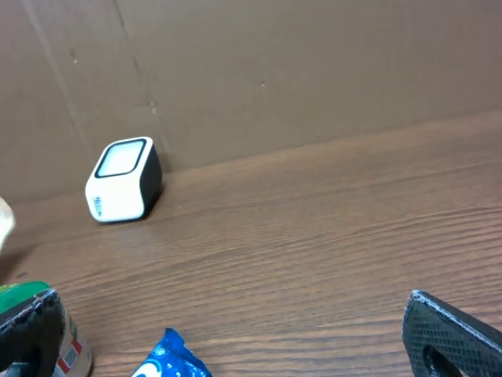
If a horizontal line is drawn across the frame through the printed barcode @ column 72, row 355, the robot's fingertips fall above it.
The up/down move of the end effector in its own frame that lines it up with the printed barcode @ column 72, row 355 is 7.0 inches down.
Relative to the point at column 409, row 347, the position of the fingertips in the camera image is higher.
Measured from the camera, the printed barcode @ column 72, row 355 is 11.2 inches away.
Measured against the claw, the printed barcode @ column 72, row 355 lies left.
